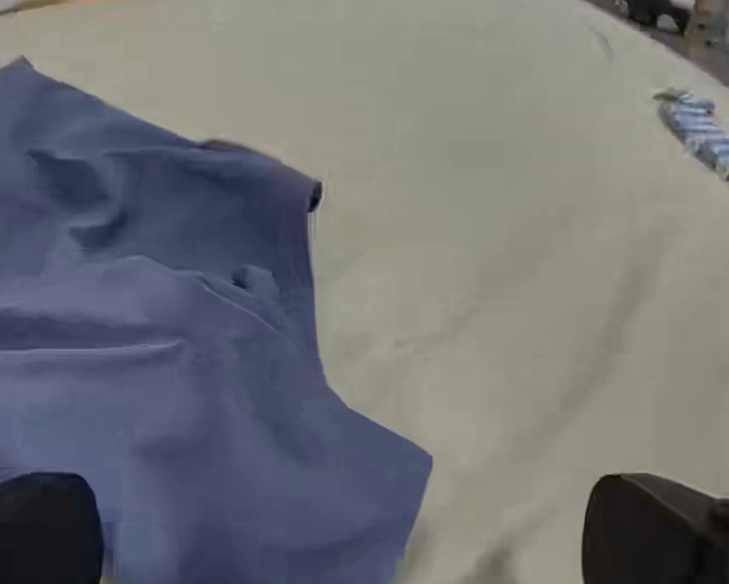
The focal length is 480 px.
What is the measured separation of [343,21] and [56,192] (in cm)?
41.7

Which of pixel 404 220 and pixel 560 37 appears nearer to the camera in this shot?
pixel 404 220

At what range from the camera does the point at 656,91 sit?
17.35 inches

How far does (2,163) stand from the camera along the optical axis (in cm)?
22.2

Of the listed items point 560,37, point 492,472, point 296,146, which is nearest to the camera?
point 492,472

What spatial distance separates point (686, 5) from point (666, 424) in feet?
13.905

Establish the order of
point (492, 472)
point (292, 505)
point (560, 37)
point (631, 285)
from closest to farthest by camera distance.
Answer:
point (292, 505) → point (492, 472) → point (631, 285) → point (560, 37)

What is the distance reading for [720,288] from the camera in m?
0.233

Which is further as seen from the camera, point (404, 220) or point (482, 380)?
point (404, 220)

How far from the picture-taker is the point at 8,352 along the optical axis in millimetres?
153

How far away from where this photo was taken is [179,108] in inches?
13.19

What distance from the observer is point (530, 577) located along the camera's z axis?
134 mm

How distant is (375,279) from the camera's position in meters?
0.222

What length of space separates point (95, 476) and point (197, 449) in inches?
1.37

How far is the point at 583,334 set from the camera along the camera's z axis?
206 mm

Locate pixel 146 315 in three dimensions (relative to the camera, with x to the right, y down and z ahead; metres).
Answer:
(-0.080, 0.010, 0.166)

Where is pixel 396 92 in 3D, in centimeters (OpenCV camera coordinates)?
(2.7, -16.0, 36.7)

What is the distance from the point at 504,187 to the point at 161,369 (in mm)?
219

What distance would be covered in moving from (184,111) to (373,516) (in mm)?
315

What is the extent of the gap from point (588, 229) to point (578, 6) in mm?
698

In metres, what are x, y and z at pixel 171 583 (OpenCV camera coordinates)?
(-0.051, 0.081, 0.111)

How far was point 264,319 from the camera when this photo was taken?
177mm

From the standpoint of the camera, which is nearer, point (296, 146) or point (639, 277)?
point (639, 277)
